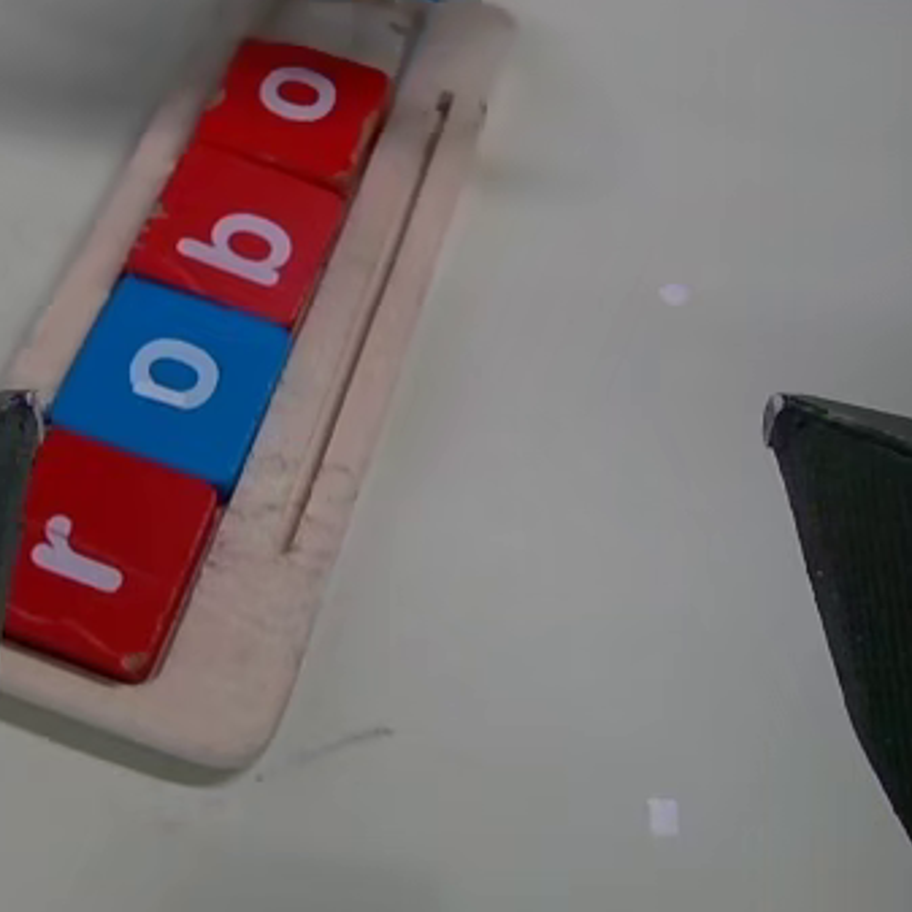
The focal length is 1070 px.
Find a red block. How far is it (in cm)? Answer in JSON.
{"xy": [96, 548], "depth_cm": 15.0}
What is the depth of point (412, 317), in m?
0.18
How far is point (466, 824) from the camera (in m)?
0.14
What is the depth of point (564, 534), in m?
0.17
